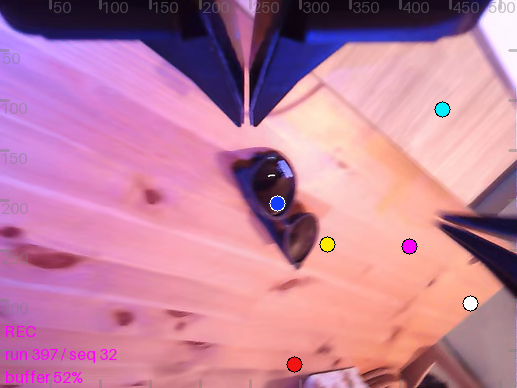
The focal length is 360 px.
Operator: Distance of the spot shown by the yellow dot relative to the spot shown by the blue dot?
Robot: Roughly 5.2 inches
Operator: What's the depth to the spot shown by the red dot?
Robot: Roughly 23.5 inches
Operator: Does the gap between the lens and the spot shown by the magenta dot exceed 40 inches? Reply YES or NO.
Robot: NO
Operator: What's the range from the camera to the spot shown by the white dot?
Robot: Roughly 28.7 inches
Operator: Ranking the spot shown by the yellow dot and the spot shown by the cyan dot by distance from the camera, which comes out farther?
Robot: The spot shown by the yellow dot
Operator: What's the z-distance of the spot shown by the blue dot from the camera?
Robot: Roughly 12.7 inches
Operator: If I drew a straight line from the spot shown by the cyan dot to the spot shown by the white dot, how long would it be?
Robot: Roughly 21.1 inches
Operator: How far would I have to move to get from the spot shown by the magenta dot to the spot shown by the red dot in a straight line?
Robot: Roughly 10.6 inches
